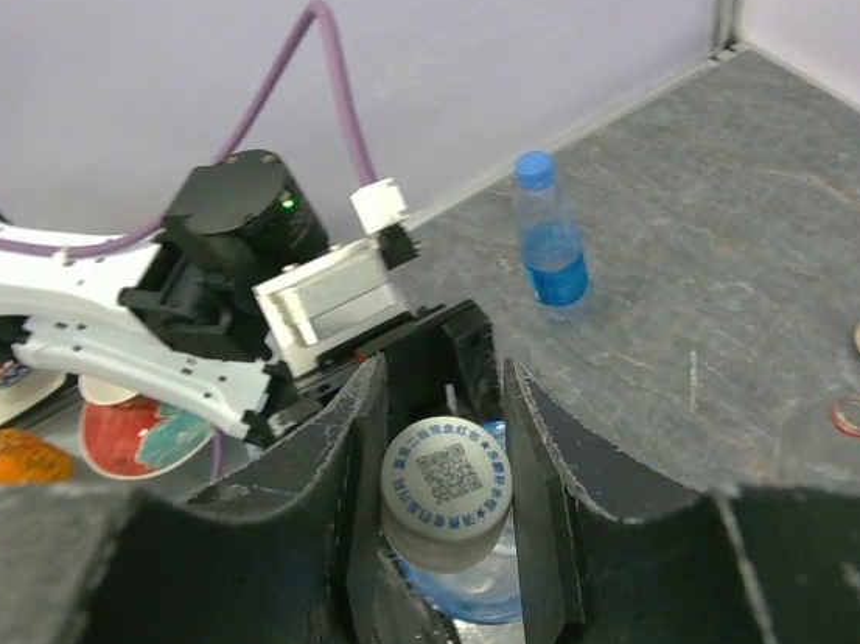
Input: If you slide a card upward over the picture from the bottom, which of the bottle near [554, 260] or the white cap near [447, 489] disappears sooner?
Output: the white cap
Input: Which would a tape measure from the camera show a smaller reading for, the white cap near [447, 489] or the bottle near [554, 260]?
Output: the white cap
